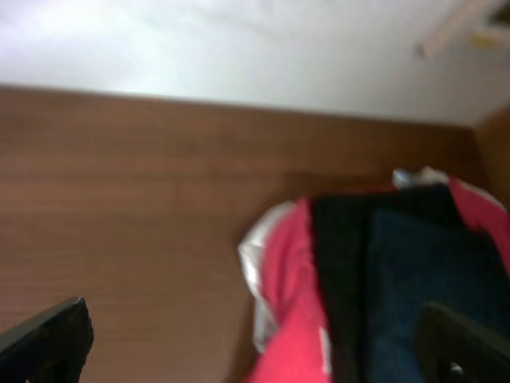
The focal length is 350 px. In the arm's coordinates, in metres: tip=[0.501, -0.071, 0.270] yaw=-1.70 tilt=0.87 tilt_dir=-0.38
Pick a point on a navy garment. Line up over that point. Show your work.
Navy garment: pixel (426, 287)
Going straight down, the gripper lands at: (171, 332)
Error right in the picture ≈ 0.274 m
Error up in the picture ≈ 0.050 m
Picture right, in the arm's axes = (cos(yaw), sin(yaw)) = (cos(-1.70), sin(-1.70)) = (-0.129, -0.992)
Picture up, in the arm's axes = (-sin(yaw), cos(yaw)) = (0.992, -0.129)
Move = error right * picture right + error up * picture up = 0.274 * (-0.129, -0.992) + 0.050 * (0.992, -0.129) = (0.014, -0.278) m
Goal = tip + move = (0.501, -0.071) + (0.014, -0.278) = (0.515, -0.349) m
Distance to move = sqrt(0.014^2 + (-0.278)^2) = 0.278 m
Lined up already (within 0.02 m)? 0.278 >= 0.02, so no
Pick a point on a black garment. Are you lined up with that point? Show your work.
Black garment: pixel (341, 265)
Going straight down, the gripper lands at: (171, 332)
Error right in the picture ≈ 0.175 m
Error up in the picture ≈ 0.071 m
Picture right, in the arm's axes = (cos(yaw), sin(yaw)) = (cos(-1.70), sin(-1.70)) = (-0.129, -0.992)
Picture up, in the arm's axes = (-sin(yaw), cos(yaw)) = (0.992, -0.129)
Move = error right * picture right + error up * picture up = 0.175 * (-0.129, -0.992) + 0.071 * (0.992, -0.129) = (0.048, -0.183) m
Goal = tip + move = (0.501, -0.071) + (0.048, -0.183) = (0.549, -0.254) m
Distance to move = sqrt(0.048^2 + (-0.183)^2) = 0.189 m
Lined up (within 0.02 m)? 0.189 >= 0.02, so no
